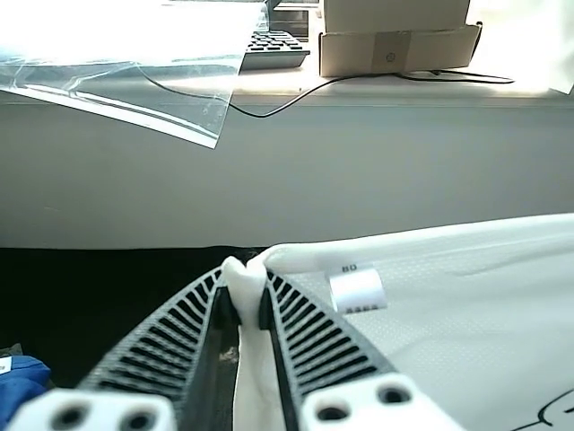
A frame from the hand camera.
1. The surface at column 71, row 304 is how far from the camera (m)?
0.557 metres.
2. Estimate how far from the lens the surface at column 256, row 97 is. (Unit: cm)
50.4 centimetres.
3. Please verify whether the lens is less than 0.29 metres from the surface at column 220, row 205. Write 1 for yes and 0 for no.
0
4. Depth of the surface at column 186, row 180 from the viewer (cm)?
58.3 centimetres.
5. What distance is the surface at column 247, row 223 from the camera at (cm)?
61.2 centimetres.
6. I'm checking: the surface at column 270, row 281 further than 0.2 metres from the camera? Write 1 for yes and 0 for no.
0
